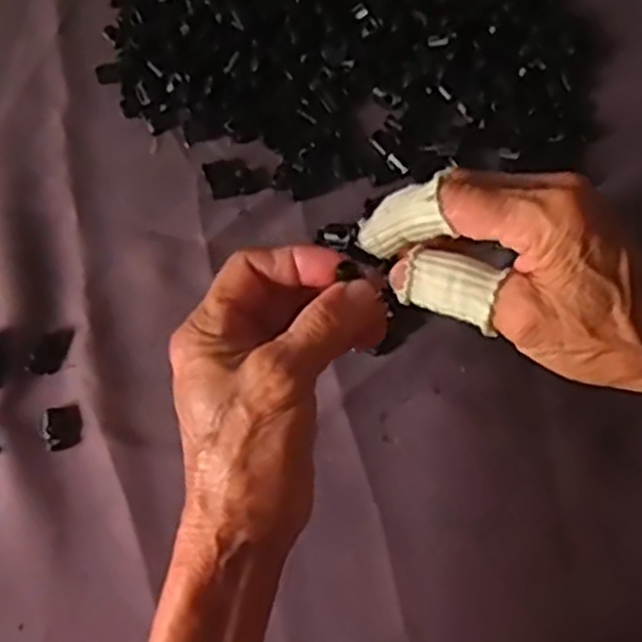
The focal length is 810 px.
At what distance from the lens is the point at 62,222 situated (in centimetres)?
42.8

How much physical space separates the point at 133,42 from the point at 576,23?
0.25 metres

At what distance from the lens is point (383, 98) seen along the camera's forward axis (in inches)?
17.37

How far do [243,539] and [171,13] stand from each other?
29.8 cm

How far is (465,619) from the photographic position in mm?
392

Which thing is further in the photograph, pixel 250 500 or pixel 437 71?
pixel 437 71

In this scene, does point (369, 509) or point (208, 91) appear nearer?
point (369, 509)

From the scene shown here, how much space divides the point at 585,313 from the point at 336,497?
0.17 m

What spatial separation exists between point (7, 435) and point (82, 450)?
0.04m

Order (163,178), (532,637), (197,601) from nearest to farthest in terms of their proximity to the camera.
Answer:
(197,601) < (532,637) < (163,178)

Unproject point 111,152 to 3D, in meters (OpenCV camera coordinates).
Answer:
(-0.116, -0.093, 0.439)

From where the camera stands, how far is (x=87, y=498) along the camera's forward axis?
39.4 cm

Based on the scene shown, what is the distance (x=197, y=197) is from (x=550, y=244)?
0.22 metres

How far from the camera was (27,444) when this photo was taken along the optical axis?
399mm

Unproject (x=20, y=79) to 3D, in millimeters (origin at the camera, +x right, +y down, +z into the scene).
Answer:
(-170, -136, 447)

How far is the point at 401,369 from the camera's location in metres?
0.41

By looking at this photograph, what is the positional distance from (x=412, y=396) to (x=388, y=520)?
0.06 metres

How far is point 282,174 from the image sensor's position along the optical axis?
1.427ft

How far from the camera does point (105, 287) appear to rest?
0.42 m

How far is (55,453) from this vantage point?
396 millimetres

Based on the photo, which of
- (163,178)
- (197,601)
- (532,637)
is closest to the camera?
(197,601)

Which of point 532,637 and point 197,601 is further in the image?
point 532,637

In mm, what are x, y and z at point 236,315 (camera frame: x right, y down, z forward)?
(-33, -2, 314)
